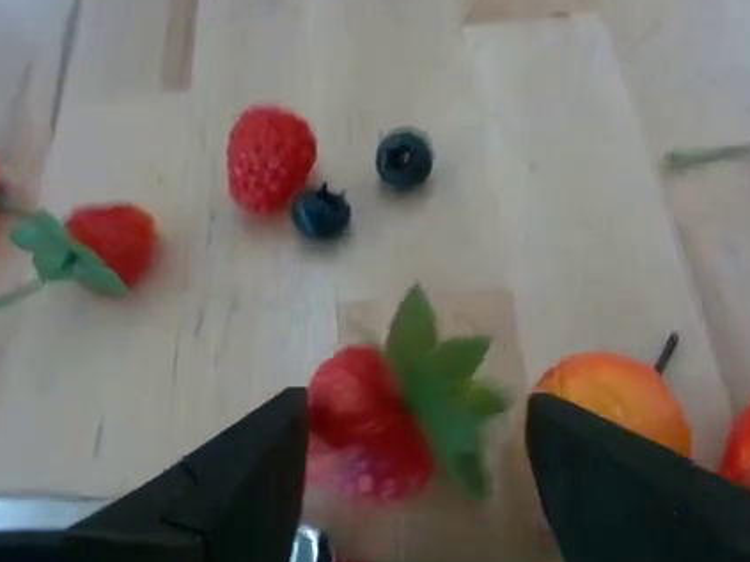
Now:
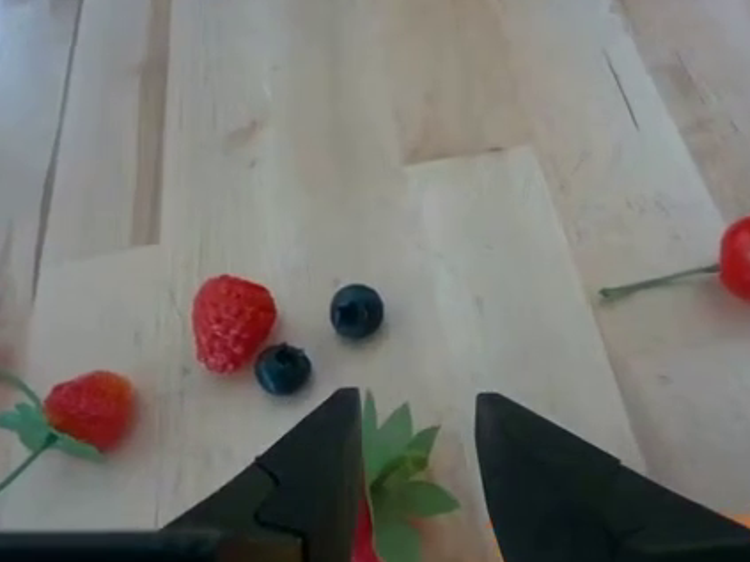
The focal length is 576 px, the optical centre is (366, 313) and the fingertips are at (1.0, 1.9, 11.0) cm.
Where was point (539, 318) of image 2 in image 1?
[600, 183]
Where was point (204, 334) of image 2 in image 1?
[239, 167]
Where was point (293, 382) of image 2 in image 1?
[332, 227]
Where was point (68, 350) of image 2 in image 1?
[87, 189]
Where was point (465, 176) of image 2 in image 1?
[526, 39]
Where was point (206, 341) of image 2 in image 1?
[241, 174]
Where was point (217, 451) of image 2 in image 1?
[245, 294]
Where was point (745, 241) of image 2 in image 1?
out of view
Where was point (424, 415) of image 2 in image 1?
[471, 277]
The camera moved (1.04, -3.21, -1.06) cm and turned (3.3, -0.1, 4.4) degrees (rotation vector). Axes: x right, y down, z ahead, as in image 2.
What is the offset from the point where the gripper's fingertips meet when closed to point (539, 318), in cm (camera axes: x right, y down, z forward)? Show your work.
In image 1: (600, 183)
Lens distortion: small
With the camera's turn undone = (600, 183) rotated by (-3.3, 0.1, -4.4) degrees = (589, 200)
Parallax in y = 200 - 318 = -118 px
Pixels from centre = 200 - 313 = -113 px
Depth = (focal length * move down - pixels from centre * move ahead) / parallax = (576 * (-3.21) - (-113) * (-1.06)) / (-118) = (-1848.96 - 119.78) / (-118) = -1968.74 / (-118) = 16.7 cm
Right of the camera = (x - centre x) * depth / focal length = (539 - 366) * 16.7 / 576 = 5.0 cm
Down from the camera = (y - centre y) * depth / focal length = (318 - 313) * 16.7 / 576 = 0.1 cm
From the fingertips = (right, down, depth) - fingertips = (5.0, 0.1, 16.7) - (1.0, 1.9, 11.0) = (4.0, -1.8, 5.7) cm
Would closing now pinch that exact spot? no
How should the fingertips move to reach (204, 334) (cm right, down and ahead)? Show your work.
In image 1: (239, 167)
Lens distortion: small
With the camera's turn undone = (239, 167) rotated by (-3.3, 0.1, -4.4) degrees = (232, 212)
Parallax in y = 212 - 334 = -122 px
Pixels from centre = 212 - 313 = -101 px
Depth = (focal length * move down - pixels from centre * move ahead) / parallax = (576 * (-3.21) - (-101) * (-1.06)) / (-122) = (-1848.96 - 107.06) / (-122) = -1956.02 / (-122) = 16.0 cm
Right of the camera = (x - centre x) * depth / focal length = (204 - 366) * 16.0 / 576 = -4.5 cm
Down from the camera = (y - centre y) * depth / focal length = (334 - 313) * 16.0 / 576 = 0.6 cm
From the fingertips = (right, down, depth) - fingertips = (-4.5, 0.6, 16.0) - (1.0, 1.9, 11.0) = (-5.5, -1.3, 5.0) cm
Would closing now pinch that exact spot? no
